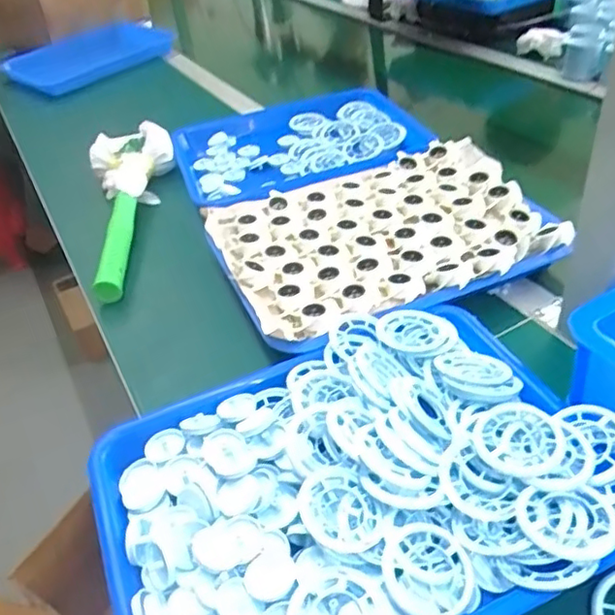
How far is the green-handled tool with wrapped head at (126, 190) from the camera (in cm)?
76.6
